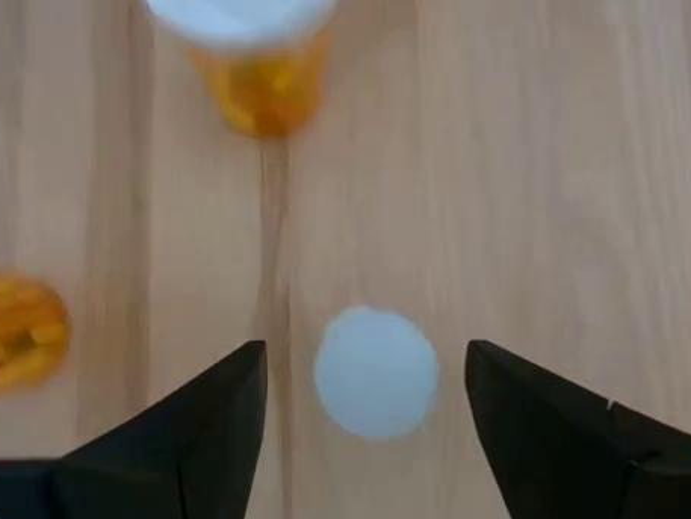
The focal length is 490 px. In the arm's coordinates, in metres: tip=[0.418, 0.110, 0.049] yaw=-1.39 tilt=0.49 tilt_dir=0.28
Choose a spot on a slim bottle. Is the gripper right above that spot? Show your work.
Slim bottle: pixel (257, 38)
Going straight down, the gripper lands at: (366, 358)
Gap right in the image ≈ -0.023 m
Gap up in the image ≈ 0.069 m
Image right, in the arm's axes = (cos(yaw), sin(yaw)) = (cos(-1.39), sin(-1.39)) = (0.180, -0.984)
Image up, in the arm's axes = (-sin(yaw), cos(yaw)) = (0.984, 0.180)
Move = gap right × image right + gap up × image up = -0.023 × (0.180, -0.984) + 0.069 × (0.984, 0.180) = (0.064, 0.035) m
Target = tip + move = (0.418, 0.110) + (0.064, 0.035) = (0.482, 0.145) m
Distance to move = √(0.064² + 0.035²) = 0.073 m
Lined up (within 0.02 m)? 0.073 ≥ 0.02, so no
